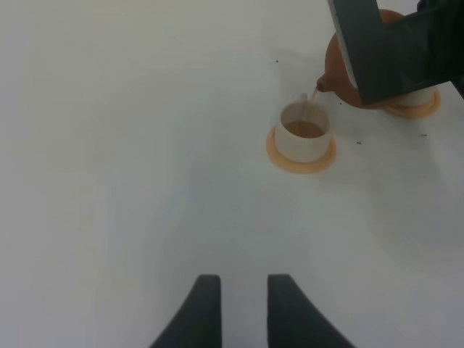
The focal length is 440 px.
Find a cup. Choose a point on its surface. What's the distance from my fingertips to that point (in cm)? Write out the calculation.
Where the fingertips would meet: at (248, 283), depth ≈ 12.4 cm
Cup: at (297, 148), depth ≈ 37.6 cm
Forward = object depth - fingertip depth = 37.6 - 12.4 = 25.2 cm
Right of the fingertips ≈ 4.9 cm
Down from the fingertips ≈ -5.4 cm
Total distance = √(forward² + right² + down²) = √(25.2² + 4.9² + (-5.4)²) = 26.2 cm
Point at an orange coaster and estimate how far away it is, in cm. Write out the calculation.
Pixel: (421, 112)
Opposite edges: (397, 115), (440, 100)
Span in the image = √((440 - 397)² + (115 - 100)²) = 46 px
Real span ≈ 4.7 cm
Depth = focal length × real span / span in the image = 440 × 4.7 / 46 = 45.0 cm
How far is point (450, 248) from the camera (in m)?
0.35
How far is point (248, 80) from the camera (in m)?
0.46
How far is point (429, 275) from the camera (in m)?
0.34
